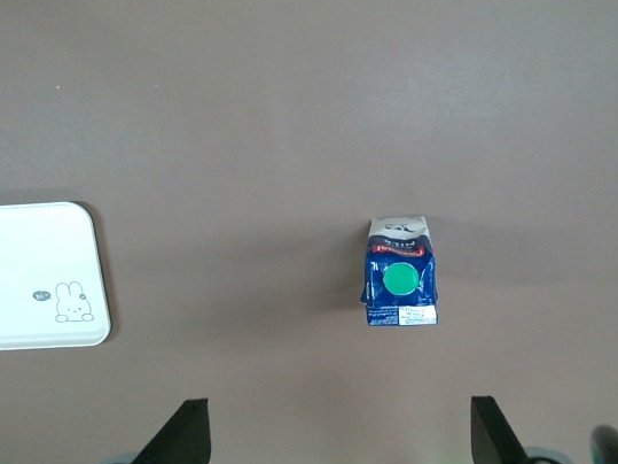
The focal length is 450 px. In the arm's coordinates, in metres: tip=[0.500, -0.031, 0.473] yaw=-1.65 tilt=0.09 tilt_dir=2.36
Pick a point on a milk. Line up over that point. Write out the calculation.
Milk: at (399, 285)
Spot straight below the gripper: (374, 241)
Gap right in the image ≈ 0.027 m
Gap up in the image ≈ -0.034 m
Image right, in the arm's axes = (cos(yaw), sin(yaw)) = (cos(-1.65), sin(-1.65)) = (-0.079, -0.997)
Image up, in the arm's axes = (-sin(yaw), cos(yaw)) = (0.997, -0.079)
Move = gap right * image right + gap up * image up = 0.027 * (-0.079, -0.997) + (-0.034) * (0.997, -0.079) = (-0.036, -0.024) m
New position = tip + move = (0.500, -0.031) + (-0.036, -0.024) = (0.464, -0.055) m
Distance to move = sqrt((-0.036)^2 + (-0.024)^2) = 0.043 m
Lined up already (within 0.02 m)? 0.043 >= 0.02, so no
